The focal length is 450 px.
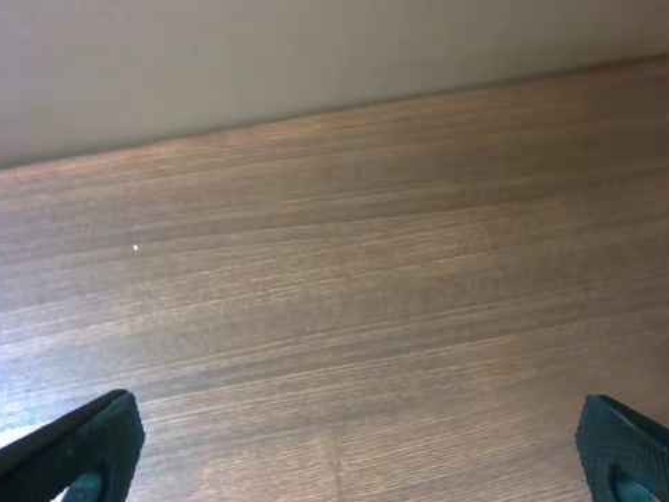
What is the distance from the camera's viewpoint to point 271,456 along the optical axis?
32.3 cm

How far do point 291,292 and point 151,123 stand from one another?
0.679 ft

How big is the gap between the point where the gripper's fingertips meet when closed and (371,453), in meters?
0.254

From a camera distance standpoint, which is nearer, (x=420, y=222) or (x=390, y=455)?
(x=390, y=455)

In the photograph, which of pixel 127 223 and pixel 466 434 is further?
pixel 127 223

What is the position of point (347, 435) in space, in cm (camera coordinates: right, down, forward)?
(1.0, 13.4, 32.8)

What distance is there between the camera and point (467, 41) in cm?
41.0

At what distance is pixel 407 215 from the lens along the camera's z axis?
15.82 inches

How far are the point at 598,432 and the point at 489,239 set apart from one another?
0.322 m

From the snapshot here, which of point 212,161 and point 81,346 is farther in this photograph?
point 212,161

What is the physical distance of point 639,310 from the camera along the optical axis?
1.191 ft

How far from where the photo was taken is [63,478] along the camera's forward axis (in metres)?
0.074

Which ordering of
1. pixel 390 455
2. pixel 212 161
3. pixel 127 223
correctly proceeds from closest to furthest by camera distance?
1. pixel 390 455
2. pixel 127 223
3. pixel 212 161

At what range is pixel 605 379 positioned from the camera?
1.116 ft

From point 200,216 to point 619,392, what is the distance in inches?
14.65

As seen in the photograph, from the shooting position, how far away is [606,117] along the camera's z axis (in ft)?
1.463

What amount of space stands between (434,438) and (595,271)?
0.201 meters

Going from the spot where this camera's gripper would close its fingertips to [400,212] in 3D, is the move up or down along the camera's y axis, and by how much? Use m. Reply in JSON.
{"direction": "up", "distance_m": 0.069}

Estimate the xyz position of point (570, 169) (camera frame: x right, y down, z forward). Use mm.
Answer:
(228, -79, 421)

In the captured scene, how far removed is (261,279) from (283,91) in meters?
0.178

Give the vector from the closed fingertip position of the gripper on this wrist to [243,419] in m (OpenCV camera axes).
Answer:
(-0.072, 0.088, 0.239)

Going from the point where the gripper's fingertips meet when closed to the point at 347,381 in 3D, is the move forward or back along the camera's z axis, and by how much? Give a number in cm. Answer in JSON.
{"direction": "forward", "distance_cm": 24.9}

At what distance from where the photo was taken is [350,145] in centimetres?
43.4

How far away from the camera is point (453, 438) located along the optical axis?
325mm

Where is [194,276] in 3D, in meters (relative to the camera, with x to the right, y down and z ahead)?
(-0.115, 0.021, 0.380)

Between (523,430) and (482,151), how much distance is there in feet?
0.827

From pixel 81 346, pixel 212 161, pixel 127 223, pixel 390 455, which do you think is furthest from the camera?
pixel 212 161
